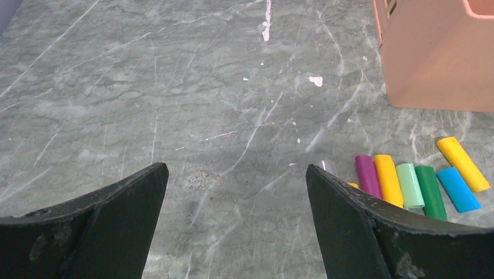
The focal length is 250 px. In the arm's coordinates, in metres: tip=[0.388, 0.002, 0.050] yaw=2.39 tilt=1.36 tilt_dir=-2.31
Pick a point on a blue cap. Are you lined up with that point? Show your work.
Blue cap: at (463, 200)
Going straight down, the gripper lands at: (240, 189)
Error right in the image ≈ 0.152 m
Error up in the image ≈ -0.010 m
Image right, in the arm's axes = (cos(yaw), sin(yaw)) = (cos(2.39), sin(2.39)) = (-0.731, 0.683)
Image up, in the arm's axes = (-sin(yaw), cos(yaw)) = (-0.683, -0.731)
Move = error right · image right + error up · image up = 0.152 · (-0.731, 0.683) + (-0.010) · (-0.683, -0.731) = (-0.104, 0.111) m
Goal = tip + move = (0.388, 0.002) + (-0.104, 0.111) = (0.284, 0.113) m
Length of the move = √((-0.104)² + 0.111²) = 0.152 m
Lined up (within 0.02 m)? 0.152 ≥ 0.02, so no
